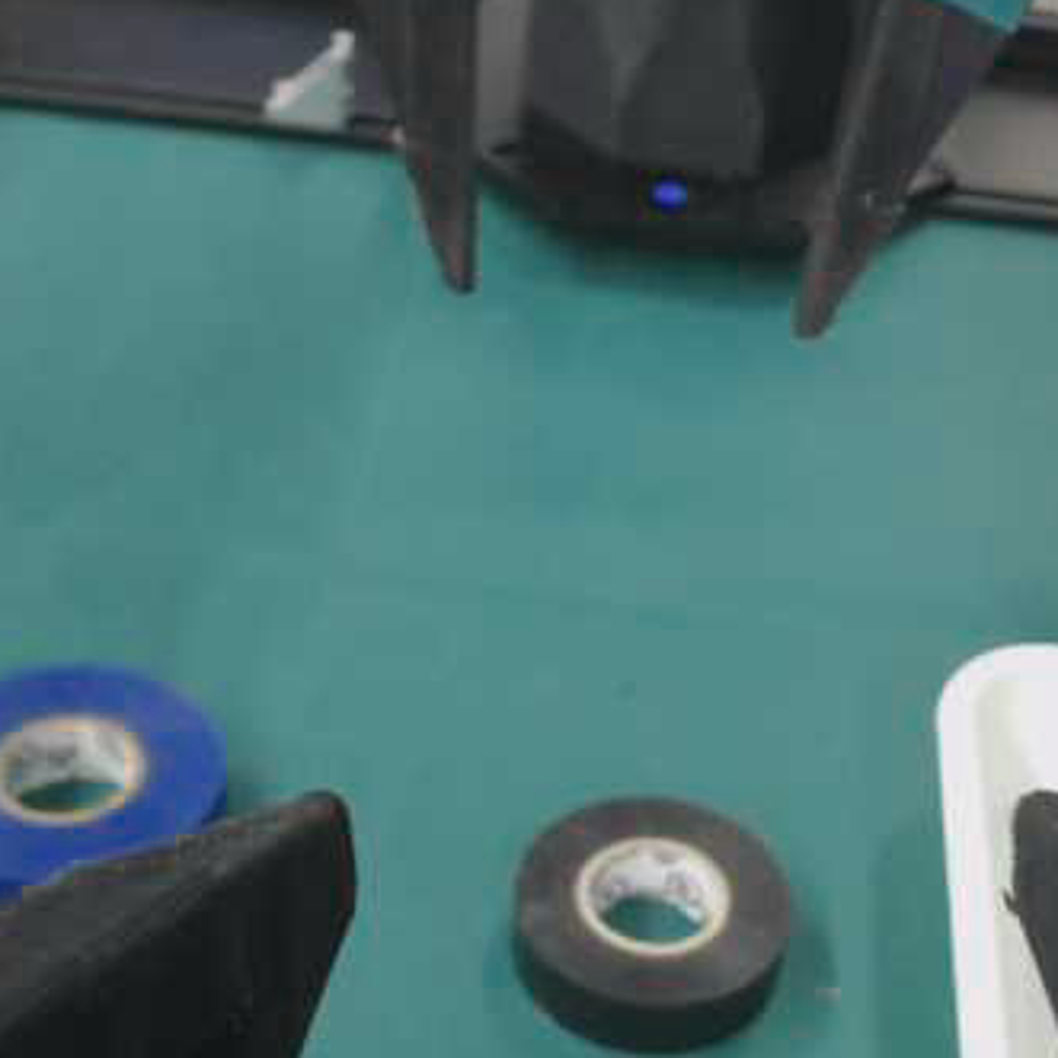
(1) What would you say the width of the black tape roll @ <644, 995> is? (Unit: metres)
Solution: Approximately 0.063m.
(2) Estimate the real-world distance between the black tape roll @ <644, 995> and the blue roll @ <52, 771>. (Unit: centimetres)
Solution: Approximately 16.1cm.
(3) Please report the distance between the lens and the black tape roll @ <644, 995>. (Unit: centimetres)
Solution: Approximately 45.7cm.
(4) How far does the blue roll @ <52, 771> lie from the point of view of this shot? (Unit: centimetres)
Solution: Approximately 50.4cm.
